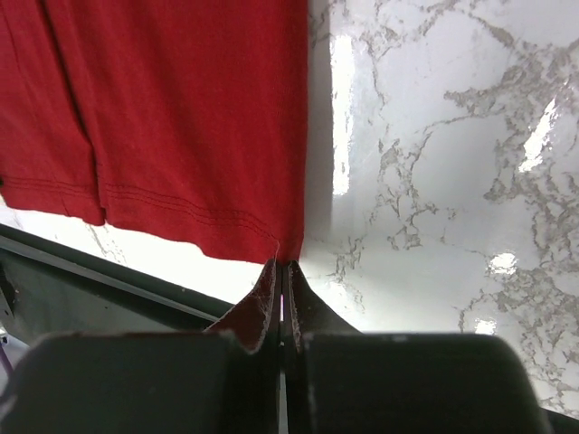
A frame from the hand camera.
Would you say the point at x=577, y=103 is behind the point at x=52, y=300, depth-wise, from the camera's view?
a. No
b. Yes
a. No
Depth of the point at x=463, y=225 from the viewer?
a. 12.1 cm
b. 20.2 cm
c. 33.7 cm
a. 12.1 cm
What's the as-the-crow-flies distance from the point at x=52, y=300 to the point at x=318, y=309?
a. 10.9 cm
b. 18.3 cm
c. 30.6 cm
c. 30.6 cm
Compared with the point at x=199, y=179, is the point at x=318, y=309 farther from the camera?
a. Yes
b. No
b. No
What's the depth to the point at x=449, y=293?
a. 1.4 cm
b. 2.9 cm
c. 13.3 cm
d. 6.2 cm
c. 13.3 cm
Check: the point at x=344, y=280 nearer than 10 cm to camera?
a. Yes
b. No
b. No
